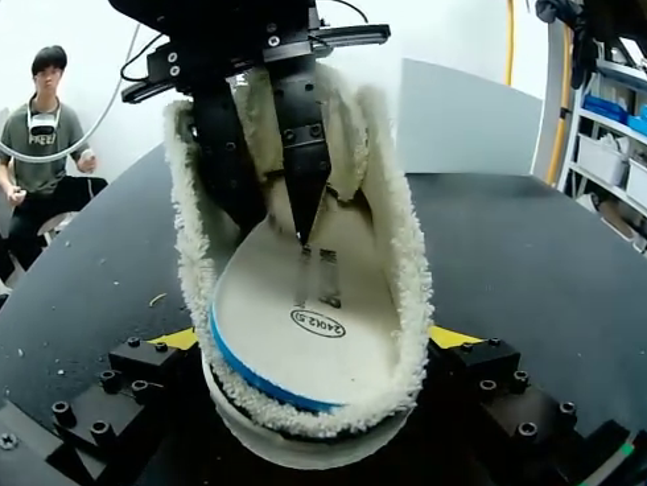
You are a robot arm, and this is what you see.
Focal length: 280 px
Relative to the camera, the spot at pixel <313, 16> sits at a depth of 95 mm.
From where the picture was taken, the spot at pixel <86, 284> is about 134 mm away.
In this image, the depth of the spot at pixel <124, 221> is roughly 206 mm.
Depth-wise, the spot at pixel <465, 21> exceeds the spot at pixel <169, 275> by 910 mm.
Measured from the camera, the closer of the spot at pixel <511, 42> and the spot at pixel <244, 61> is the spot at pixel <244, 61>.
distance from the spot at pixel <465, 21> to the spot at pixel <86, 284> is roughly 1866 mm
